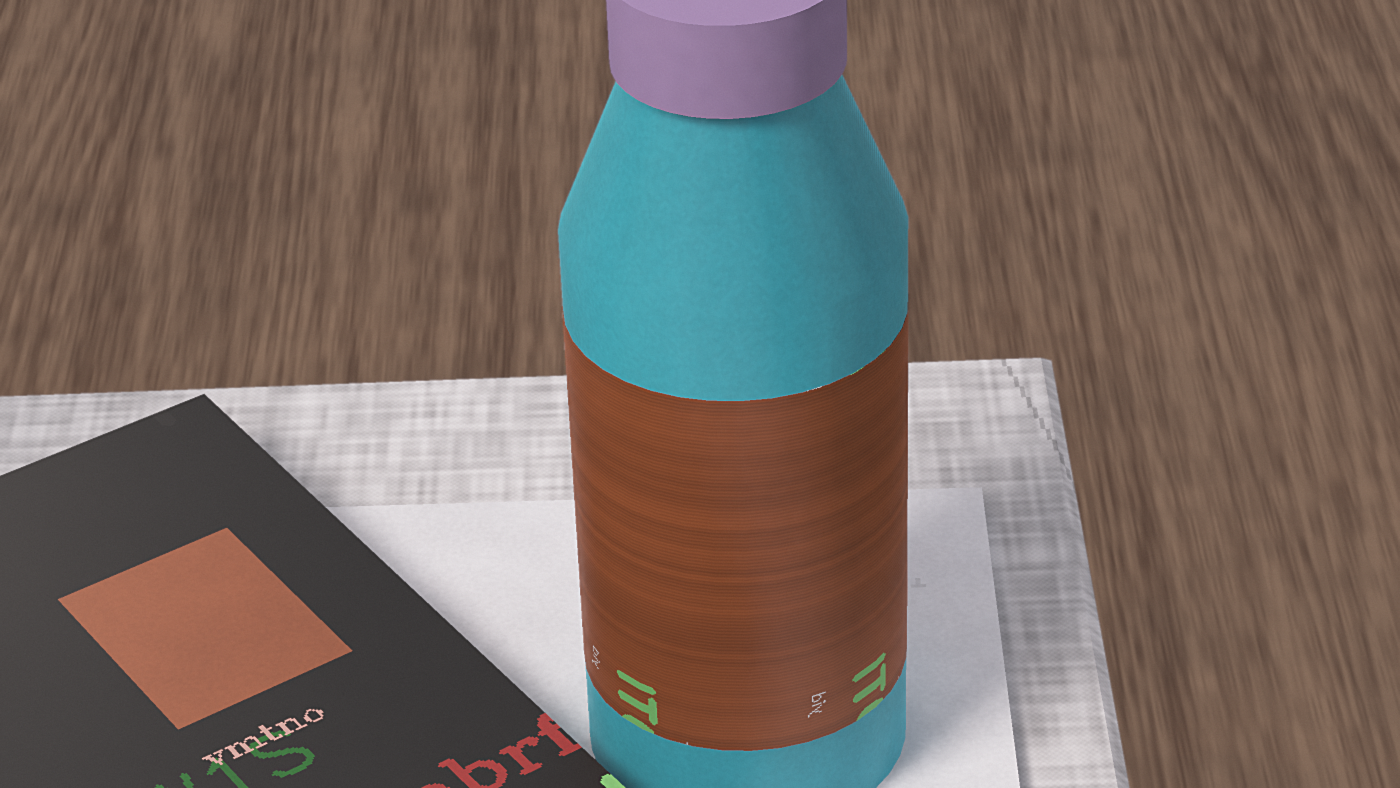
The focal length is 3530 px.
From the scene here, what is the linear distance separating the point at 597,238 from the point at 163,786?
101 millimetres

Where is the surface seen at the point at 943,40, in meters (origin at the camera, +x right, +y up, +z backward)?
(0.153, 0.222, -2.214)

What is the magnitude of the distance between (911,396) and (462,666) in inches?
4.35

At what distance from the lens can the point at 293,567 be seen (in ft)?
1.71

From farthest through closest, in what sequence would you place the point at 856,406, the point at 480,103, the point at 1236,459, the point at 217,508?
the point at 480,103 > the point at 1236,459 > the point at 217,508 > the point at 856,406

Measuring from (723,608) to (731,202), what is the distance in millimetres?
60

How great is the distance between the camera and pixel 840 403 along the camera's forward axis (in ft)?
1.49

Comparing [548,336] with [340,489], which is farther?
[548,336]

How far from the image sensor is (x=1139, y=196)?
6.749ft

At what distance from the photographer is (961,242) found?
2.02m

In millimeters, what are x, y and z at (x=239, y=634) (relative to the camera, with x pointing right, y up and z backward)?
(-66, -35, -509)

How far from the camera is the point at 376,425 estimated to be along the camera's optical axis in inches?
22.72

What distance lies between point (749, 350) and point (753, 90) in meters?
0.03

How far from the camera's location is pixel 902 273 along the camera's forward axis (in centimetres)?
45.5

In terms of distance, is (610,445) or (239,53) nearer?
(610,445)

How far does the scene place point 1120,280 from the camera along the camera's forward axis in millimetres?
1985

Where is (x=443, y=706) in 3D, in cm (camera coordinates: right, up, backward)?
(-3.6, -4.4, -49.4)

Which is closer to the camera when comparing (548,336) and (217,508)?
(217,508)

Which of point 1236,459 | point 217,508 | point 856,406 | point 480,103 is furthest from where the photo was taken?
point 480,103

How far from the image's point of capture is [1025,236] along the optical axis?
202.6 centimetres

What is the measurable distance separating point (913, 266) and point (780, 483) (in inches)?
61.18

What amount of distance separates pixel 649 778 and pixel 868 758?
3.1 centimetres

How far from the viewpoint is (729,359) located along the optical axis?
0.44m
